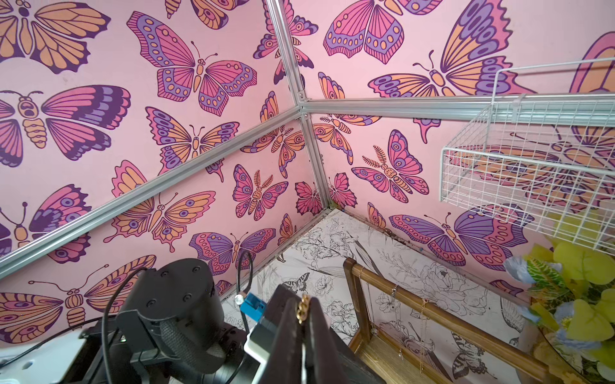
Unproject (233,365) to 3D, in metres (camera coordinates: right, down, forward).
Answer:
(-0.063, 0.153, 0.200)

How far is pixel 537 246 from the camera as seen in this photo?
1.019ft

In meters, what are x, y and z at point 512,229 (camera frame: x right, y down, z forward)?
(0.421, 0.077, 0.429)

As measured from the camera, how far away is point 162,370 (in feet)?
0.660

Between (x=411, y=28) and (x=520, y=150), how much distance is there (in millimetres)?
275

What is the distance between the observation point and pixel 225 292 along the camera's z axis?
770 mm

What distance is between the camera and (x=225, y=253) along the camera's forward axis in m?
0.732

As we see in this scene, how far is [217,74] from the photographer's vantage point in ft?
1.917

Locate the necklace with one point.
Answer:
(304,308)

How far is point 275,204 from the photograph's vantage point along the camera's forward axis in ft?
2.630

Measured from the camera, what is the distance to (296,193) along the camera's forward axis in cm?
84.7

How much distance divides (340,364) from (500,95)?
1.513ft

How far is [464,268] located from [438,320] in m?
0.388

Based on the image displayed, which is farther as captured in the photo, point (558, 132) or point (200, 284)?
point (558, 132)

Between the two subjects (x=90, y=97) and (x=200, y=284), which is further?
(x=90, y=97)

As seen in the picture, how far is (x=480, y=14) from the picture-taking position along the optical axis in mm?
324

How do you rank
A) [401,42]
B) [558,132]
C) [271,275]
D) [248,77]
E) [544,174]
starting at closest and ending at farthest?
[558,132]
[544,174]
[401,42]
[248,77]
[271,275]

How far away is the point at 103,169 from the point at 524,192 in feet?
2.840
